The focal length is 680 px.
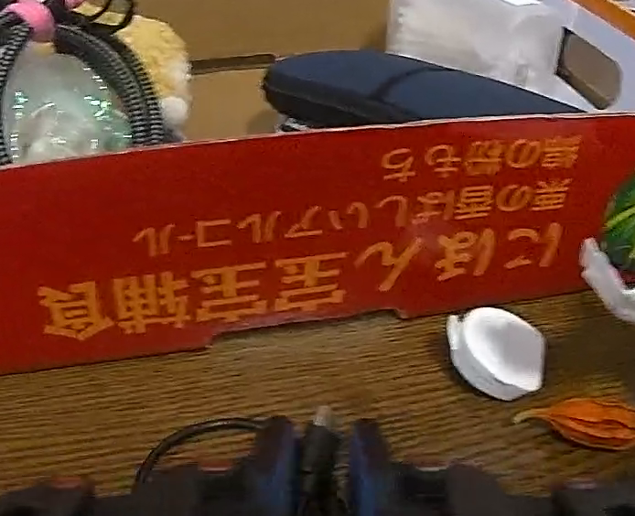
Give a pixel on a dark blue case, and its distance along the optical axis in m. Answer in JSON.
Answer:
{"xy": [403, 87], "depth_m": 0.241}

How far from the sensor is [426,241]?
0.192 meters

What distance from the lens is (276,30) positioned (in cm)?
37.4

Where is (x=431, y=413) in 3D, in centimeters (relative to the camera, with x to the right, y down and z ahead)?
(3.2, 4.3, 18.5)

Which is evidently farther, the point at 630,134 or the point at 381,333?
the point at 381,333

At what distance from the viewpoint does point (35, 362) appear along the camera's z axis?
188 millimetres

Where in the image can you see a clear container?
(477, 23)

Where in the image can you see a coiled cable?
[28,59]

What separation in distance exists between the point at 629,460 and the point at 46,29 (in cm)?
23.2

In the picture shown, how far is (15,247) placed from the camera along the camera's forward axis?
162 millimetres

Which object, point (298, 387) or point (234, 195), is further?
point (298, 387)

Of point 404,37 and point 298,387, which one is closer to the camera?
point 298,387

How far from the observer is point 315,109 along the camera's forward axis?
0.858 feet

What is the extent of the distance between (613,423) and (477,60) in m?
0.192

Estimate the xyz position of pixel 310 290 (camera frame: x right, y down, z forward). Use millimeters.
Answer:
(-2, 9, 194)

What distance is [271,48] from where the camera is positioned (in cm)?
38.0

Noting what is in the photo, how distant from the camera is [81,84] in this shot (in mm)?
239

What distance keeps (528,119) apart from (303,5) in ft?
0.759

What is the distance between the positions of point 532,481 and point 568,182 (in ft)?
0.283

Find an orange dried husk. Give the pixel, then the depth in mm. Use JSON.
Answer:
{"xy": [596, 421], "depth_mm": 168}

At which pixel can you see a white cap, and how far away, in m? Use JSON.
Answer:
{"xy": [495, 352], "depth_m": 0.186}

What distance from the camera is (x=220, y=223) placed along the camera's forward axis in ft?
0.564
